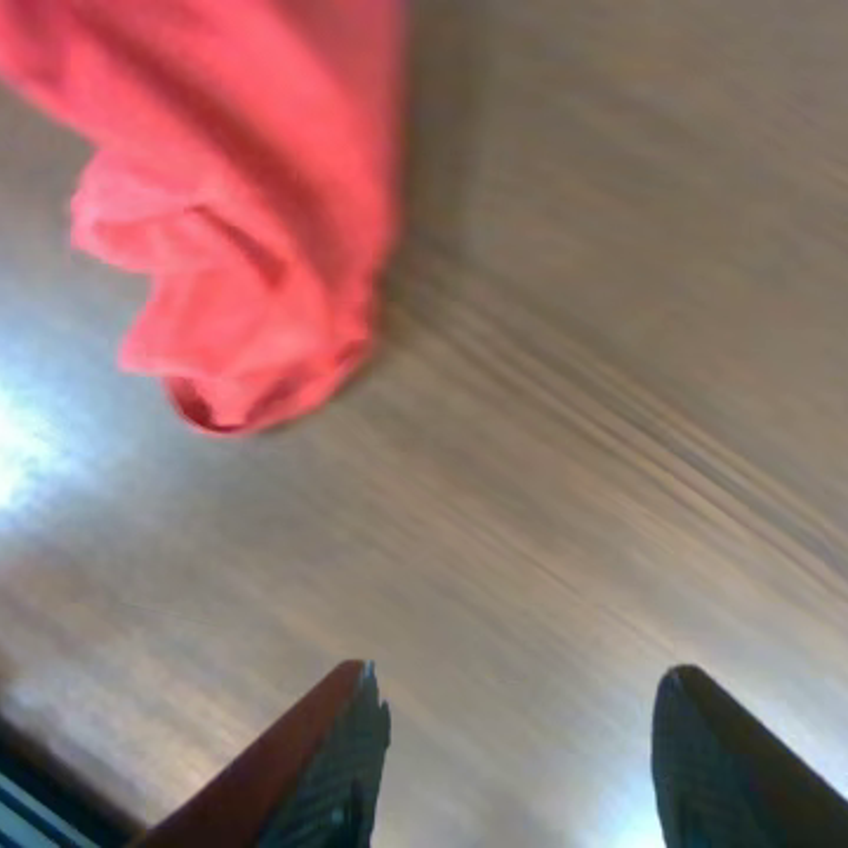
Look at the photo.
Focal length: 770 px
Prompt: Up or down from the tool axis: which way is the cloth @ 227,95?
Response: Go up.

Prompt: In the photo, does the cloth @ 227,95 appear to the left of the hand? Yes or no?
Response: Yes.

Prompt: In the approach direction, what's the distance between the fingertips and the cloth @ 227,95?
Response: Around 313 millimeters forward.

